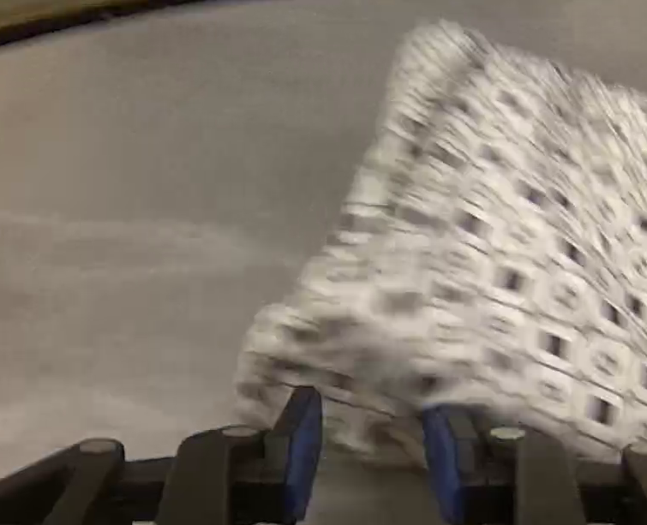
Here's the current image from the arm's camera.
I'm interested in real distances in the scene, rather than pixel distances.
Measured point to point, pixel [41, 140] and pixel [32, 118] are 1.2 inches apart.
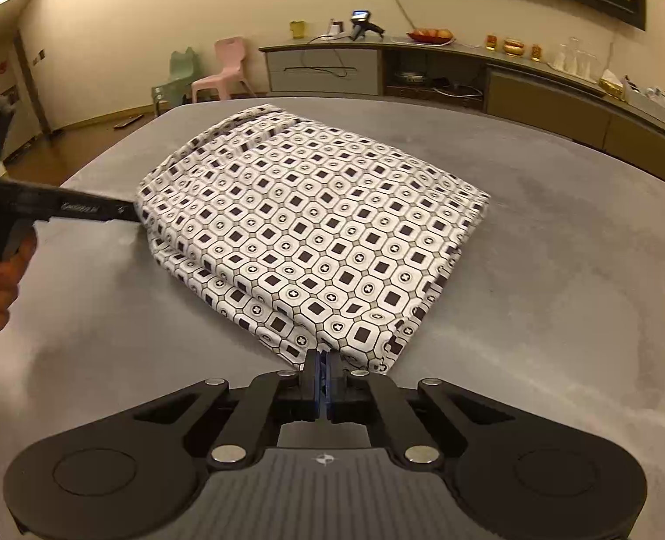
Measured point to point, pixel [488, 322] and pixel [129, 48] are 123.2 inches apart.
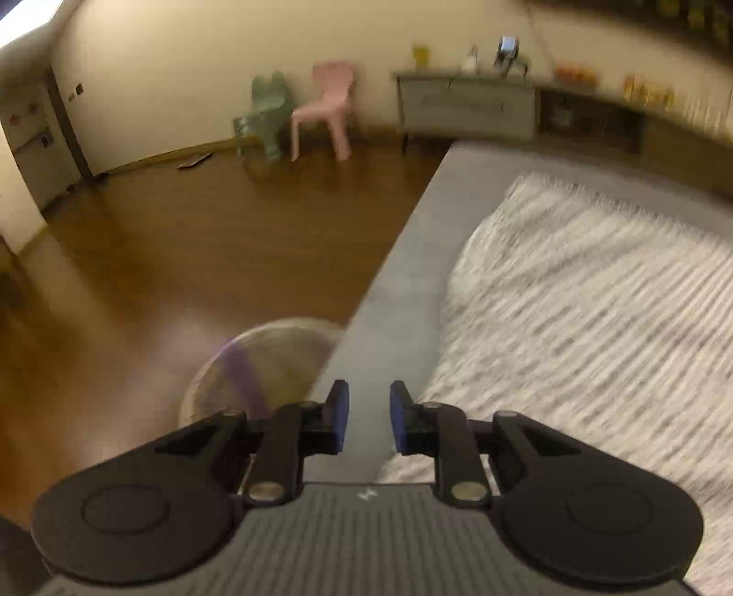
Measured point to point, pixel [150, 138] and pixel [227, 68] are 48.4 inches apart.
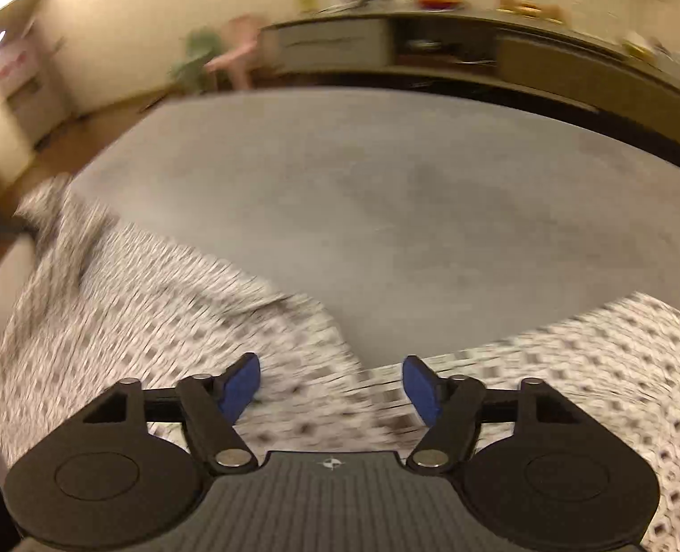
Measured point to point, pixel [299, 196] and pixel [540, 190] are 8.6 inches apart.
